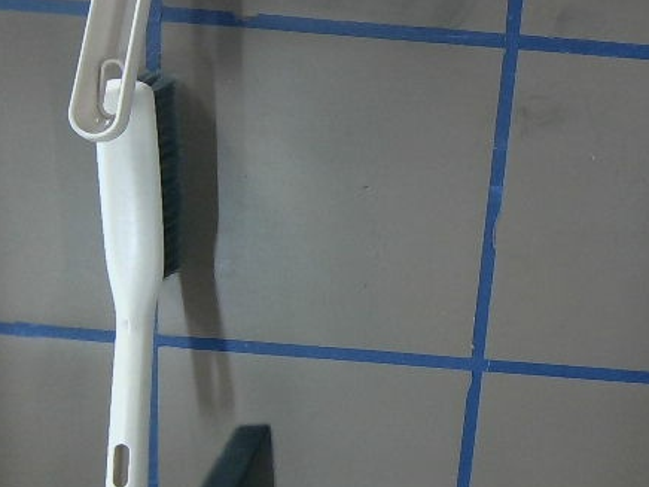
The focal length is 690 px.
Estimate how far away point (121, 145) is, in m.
0.435
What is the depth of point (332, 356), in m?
0.523
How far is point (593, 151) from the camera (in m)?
0.491
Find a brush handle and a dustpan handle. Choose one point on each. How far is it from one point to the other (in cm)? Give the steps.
Brush handle: pixel (130, 172), depth ≈ 43.8 cm
Dustpan handle: pixel (113, 43), depth ≈ 40.2 cm
Gap in the image plane ≈ 7.4 cm
Depth gap = 43.8 − 40.2 = 3.6 cm
Distance = √(gap in the image plane² + depth gap²) = √(7.4² + 3.6²) = 8.2 cm
